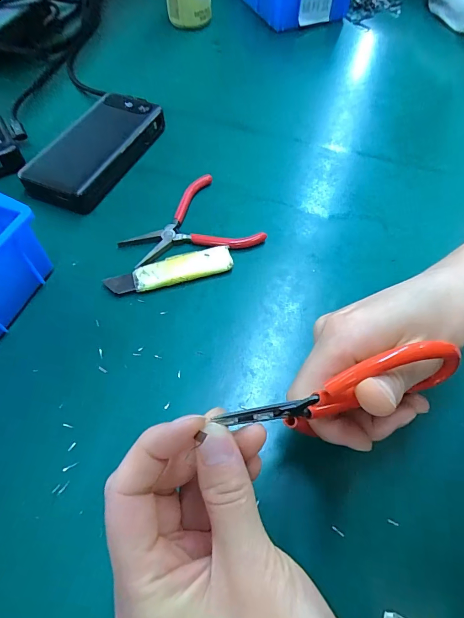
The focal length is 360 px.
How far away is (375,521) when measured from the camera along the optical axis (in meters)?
0.22

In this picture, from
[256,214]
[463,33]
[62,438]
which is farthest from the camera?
[463,33]

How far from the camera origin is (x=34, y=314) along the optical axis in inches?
11.35

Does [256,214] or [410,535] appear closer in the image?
[410,535]

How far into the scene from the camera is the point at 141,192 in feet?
1.17

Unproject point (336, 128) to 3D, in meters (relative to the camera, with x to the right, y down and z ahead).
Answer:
(0.121, -0.209, 0.422)

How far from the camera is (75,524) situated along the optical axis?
0.22 metres

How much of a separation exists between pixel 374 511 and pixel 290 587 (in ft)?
0.40

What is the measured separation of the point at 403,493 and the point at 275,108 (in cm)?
42.0

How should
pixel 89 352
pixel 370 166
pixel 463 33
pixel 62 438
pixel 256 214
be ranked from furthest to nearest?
pixel 463 33
pixel 370 166
pixel 256 214
pixel 89 352
pixel 62 438

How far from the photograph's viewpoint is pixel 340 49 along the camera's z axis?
1.757 feet

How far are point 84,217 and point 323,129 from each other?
28.4 cm

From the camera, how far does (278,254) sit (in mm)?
322

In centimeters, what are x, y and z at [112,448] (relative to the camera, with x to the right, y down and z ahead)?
(-7.8, 9.2, 24.0)

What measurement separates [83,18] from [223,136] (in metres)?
0.37

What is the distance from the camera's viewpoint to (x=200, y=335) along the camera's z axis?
0.28m

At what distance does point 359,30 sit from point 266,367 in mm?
581

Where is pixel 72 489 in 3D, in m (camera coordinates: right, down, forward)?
(-0.098, 0.112, 0.225)

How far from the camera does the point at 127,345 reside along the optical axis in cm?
27.5

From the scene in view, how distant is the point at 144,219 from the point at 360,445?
26.0cm

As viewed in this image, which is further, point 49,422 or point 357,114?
point 357,114

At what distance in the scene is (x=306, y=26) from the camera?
1.817 ft

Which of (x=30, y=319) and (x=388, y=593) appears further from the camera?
(x=30, y=319)
